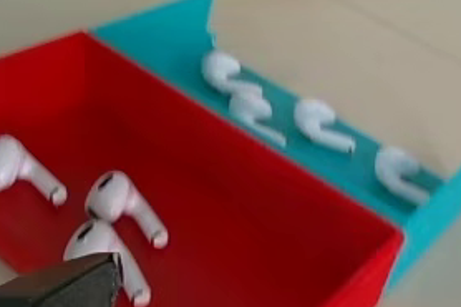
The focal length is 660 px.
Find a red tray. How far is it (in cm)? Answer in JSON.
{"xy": [274, 264], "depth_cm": 23.8}
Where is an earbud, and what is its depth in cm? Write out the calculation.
Position in the image: (115, 198)
Opposite edges: (93, 187), (161, 221)
Apparent size = sqrt((161 - 93)^2 + (221 - 187)^2) = 76 px
True size ≈ 2.7 cm
Depth = focal length * true size / apparent size = 660 * 2.7 / 76 = 23.4 cm
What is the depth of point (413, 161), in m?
0.284
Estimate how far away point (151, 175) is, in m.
0.262
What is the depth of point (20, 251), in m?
0.222
